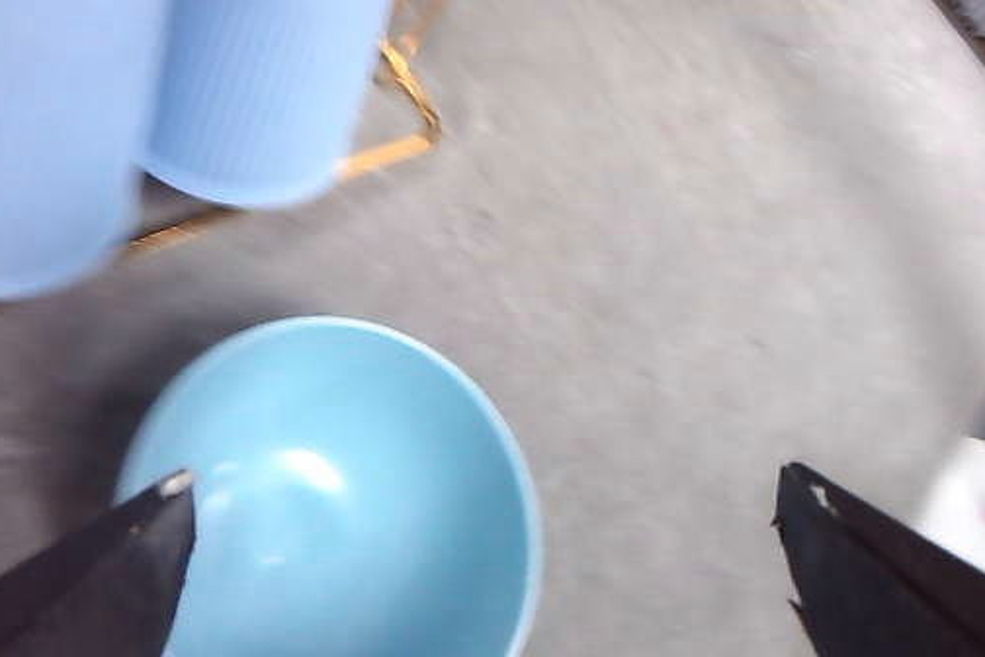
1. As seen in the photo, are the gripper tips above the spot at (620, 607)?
yes
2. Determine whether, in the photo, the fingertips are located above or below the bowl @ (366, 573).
above
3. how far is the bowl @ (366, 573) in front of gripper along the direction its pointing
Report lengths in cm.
12.8 cm
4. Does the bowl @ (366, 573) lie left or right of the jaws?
left
